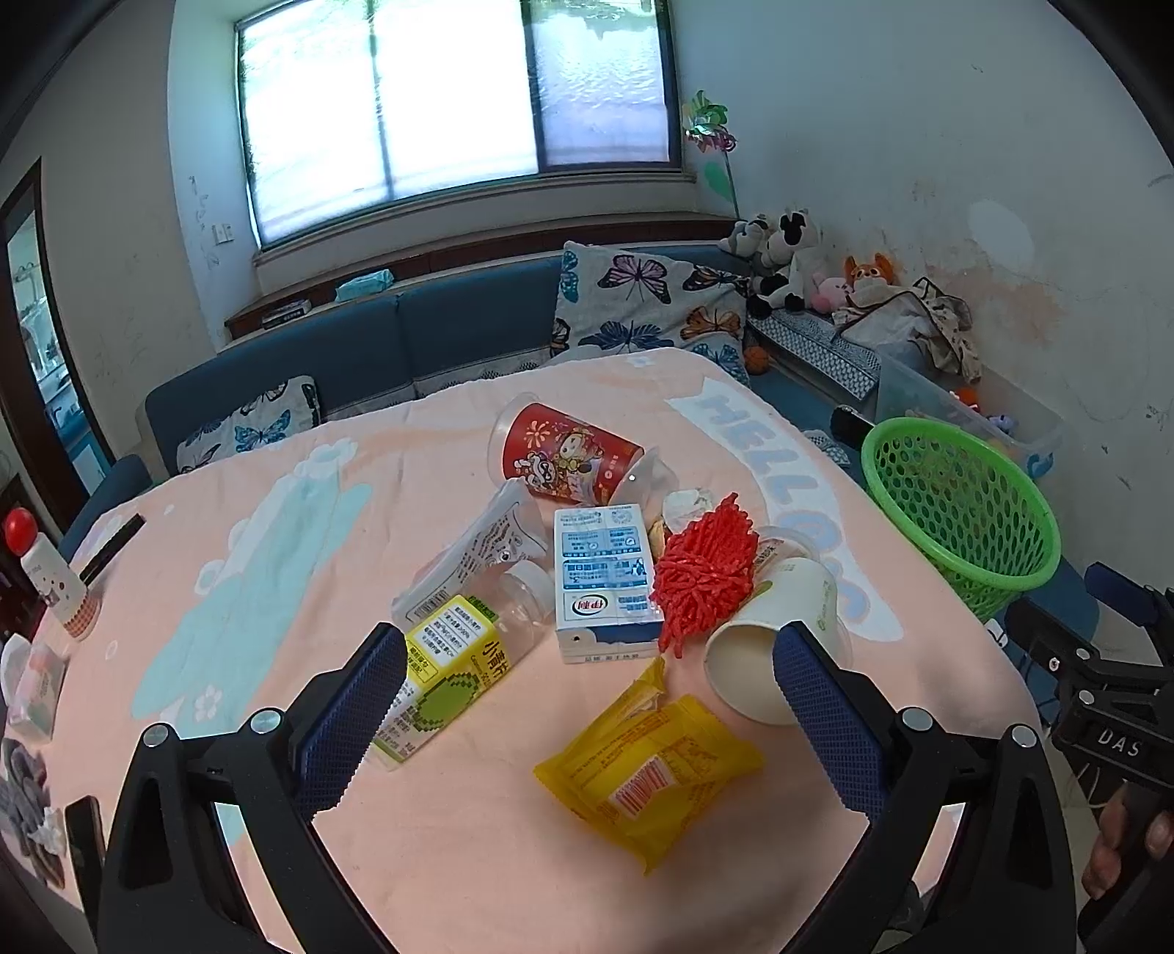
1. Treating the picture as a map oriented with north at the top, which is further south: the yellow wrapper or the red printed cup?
The yellow wrapper.
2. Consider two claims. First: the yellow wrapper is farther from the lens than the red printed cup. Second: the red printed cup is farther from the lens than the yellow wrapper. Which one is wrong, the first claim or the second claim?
The first claim.
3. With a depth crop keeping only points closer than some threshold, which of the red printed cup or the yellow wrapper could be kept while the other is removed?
The yellow wrapper.
